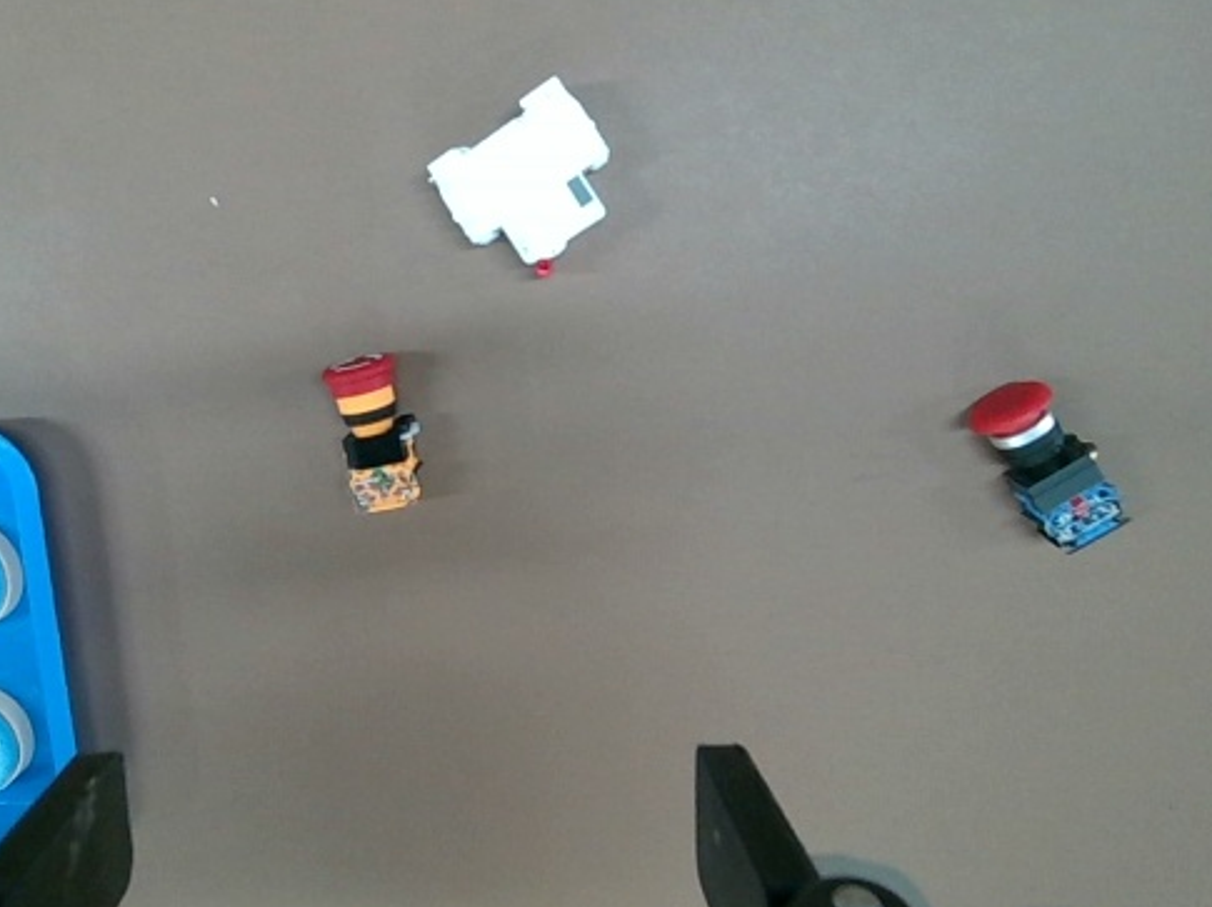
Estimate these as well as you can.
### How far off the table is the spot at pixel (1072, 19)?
approx. 0 mm

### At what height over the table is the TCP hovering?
approx. 348 mm

